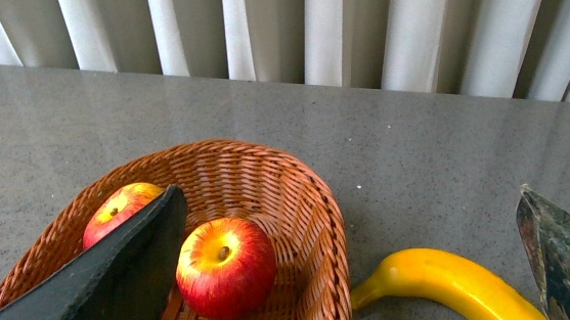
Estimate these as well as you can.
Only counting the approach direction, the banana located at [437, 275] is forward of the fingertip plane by 14 centimeters.
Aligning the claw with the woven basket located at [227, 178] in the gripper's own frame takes 9 centimeters to the left and 19 centimeters down.
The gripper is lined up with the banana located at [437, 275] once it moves 9 centimeters to the right and 21 centimeters down.
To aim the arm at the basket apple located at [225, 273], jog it 7 centimeters to the left and 16 centimeters down.
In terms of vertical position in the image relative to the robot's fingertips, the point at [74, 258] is further down.
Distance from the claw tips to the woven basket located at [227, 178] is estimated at 33 centimeters.
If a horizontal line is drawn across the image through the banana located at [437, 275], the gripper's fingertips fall above it.
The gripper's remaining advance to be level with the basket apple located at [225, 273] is 11 centimeters.
